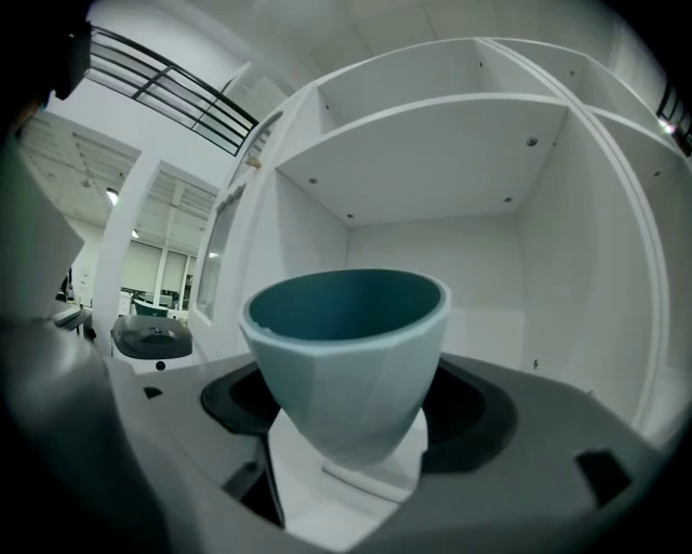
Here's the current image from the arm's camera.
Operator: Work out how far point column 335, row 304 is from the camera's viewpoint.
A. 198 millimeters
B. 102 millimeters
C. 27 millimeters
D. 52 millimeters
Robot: B. 102 millimeters
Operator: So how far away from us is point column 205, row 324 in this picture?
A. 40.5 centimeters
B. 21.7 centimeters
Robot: B. 21.7 centimeters
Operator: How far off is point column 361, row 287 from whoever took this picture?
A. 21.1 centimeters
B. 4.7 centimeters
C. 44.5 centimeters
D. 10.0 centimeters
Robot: D. 10.0 centimeters
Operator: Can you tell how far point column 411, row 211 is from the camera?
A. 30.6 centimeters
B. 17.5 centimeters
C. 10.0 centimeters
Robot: A. 30.6 centimeters
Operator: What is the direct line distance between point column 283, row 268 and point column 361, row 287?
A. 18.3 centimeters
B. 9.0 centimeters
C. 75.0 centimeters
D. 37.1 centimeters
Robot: A. 18.3 centimeters
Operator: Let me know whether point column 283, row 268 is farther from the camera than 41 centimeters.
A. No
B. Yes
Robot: A. No
